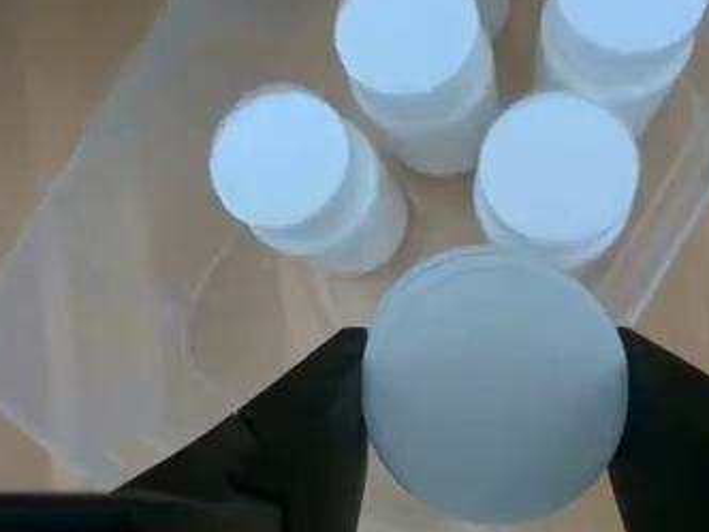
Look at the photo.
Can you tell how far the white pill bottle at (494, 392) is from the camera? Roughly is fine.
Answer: 9 cm
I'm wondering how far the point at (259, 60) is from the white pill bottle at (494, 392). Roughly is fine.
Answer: 20 cm
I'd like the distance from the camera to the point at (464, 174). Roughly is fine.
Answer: 23 cm
